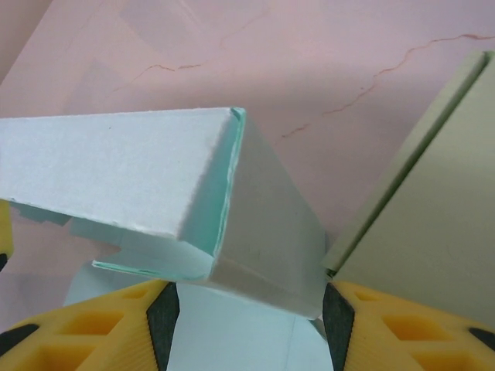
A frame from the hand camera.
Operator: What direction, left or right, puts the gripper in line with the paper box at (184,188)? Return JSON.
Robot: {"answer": "left"}
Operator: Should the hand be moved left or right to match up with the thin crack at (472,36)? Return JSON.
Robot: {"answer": "right"}
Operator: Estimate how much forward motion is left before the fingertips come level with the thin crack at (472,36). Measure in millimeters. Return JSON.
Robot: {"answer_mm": 103}
